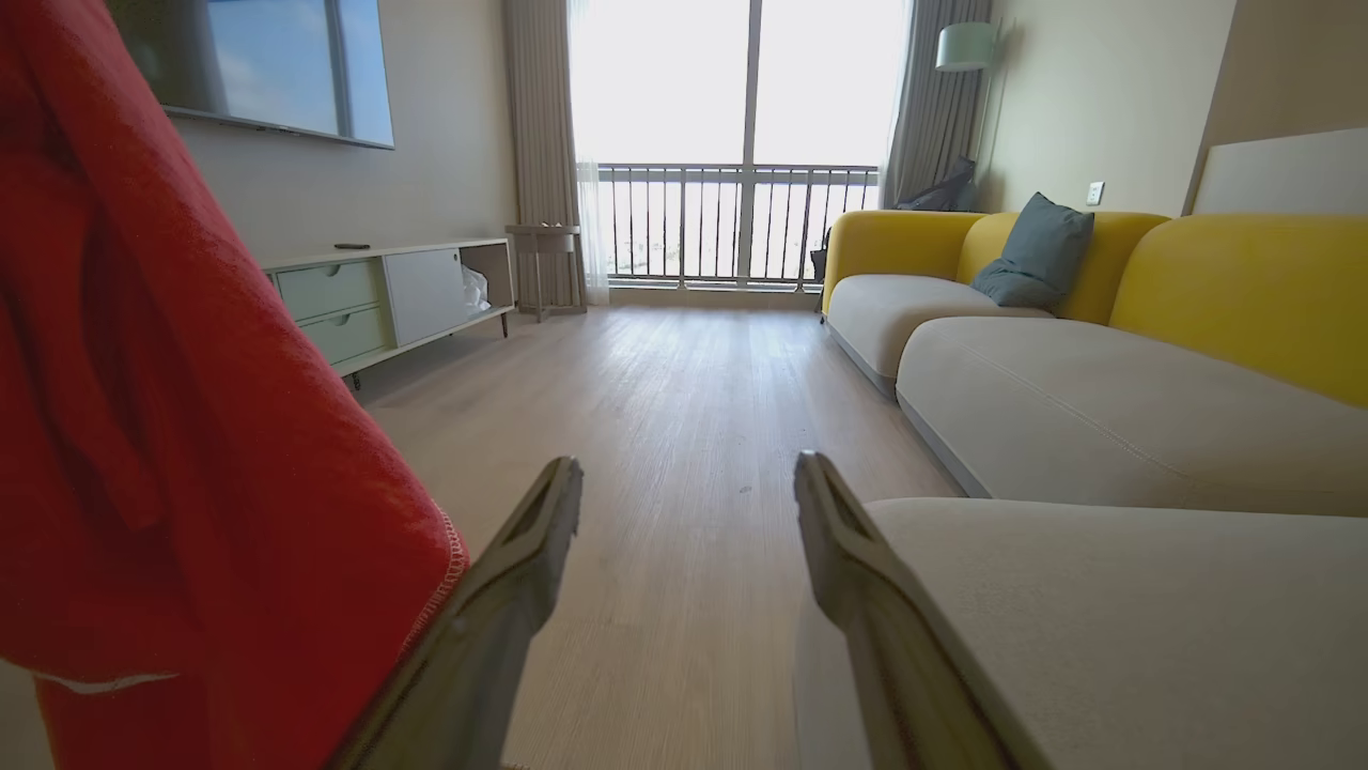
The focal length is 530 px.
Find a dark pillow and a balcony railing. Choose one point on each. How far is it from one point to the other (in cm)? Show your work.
Dark pillow: pixel (1028, 276), depth ~ 170.2 cm
Balcony railing: pixel (700, 222), depth ~ 375.8 cm
Gap across the image ~ 127.0 cm
Depth gap = 375.8 - 170.2 = 205.6 cm
Distance = sqrt(gap across the image**2 + depth gap**2) = sqrt(127.0**2 + 205.6**2) = 241.7 cm
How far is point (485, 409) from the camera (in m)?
1.74
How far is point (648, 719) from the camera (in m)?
0.68
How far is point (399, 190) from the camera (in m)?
2.31
